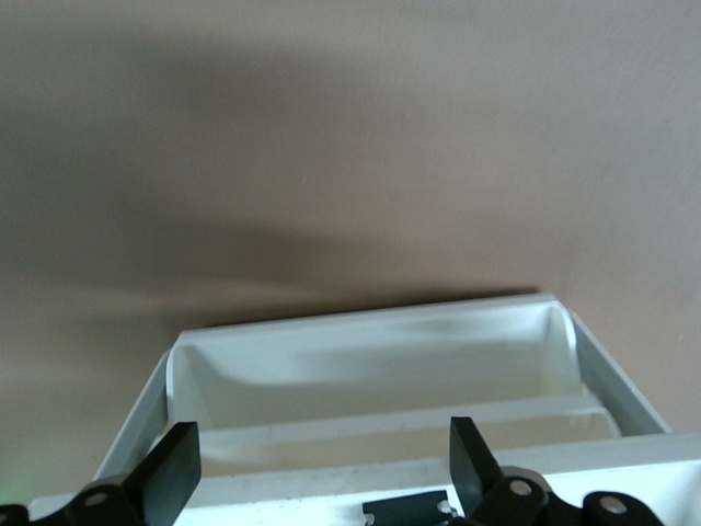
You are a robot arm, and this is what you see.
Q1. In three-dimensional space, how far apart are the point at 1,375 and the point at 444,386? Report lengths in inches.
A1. around 12.8 in

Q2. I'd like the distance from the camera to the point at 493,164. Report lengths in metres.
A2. around 0.244 m

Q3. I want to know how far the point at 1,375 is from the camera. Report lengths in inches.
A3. around 12.4 in

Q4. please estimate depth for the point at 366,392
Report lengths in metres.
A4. around 0.296 m

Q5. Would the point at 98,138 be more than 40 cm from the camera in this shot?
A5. no

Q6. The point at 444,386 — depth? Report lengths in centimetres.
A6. around 29.6 cm

